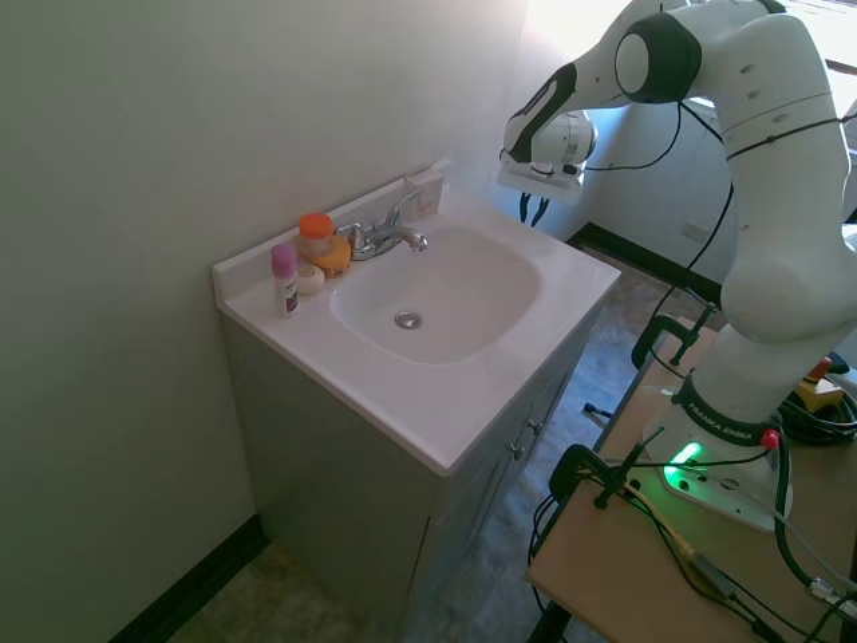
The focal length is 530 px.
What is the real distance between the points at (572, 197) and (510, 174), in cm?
15.0
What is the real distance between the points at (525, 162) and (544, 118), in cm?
12.1
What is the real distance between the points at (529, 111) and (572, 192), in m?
0.28
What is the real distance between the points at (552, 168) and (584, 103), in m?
0.28
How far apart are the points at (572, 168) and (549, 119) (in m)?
0.24
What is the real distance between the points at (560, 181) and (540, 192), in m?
0.05
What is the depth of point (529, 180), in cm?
121.7
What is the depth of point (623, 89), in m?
0.82
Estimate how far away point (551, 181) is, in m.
1.20
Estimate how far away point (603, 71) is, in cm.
81.9
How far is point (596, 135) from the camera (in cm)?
103.3
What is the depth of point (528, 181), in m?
1.22
